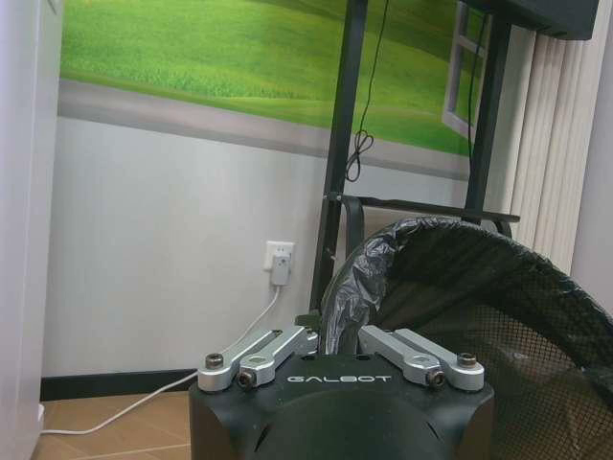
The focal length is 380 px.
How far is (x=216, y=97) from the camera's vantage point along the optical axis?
0.982m

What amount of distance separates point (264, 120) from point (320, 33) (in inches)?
11.85

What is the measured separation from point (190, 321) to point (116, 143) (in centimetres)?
49.7

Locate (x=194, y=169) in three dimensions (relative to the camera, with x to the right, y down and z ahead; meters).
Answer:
(-0.298, -0.174, 0.985)

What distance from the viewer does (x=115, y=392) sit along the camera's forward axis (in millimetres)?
971

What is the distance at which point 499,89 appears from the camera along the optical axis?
3.854 feet

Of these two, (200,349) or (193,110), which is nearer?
(193,110)

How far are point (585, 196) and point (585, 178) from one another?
0.217 ft

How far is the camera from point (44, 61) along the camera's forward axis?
55.8 centimetres

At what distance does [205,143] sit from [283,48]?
341mm

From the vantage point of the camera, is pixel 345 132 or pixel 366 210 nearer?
pixel 345 132

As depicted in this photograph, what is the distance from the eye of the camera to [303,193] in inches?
43.53

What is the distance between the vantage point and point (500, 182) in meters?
1.247

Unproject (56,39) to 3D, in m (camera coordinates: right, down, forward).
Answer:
(-0.421, -0.328, 0.624)

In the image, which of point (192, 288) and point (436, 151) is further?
point (436, 151)

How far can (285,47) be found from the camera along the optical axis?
1033mm

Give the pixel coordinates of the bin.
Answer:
(479,307)

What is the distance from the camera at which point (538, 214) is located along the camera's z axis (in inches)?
50.64
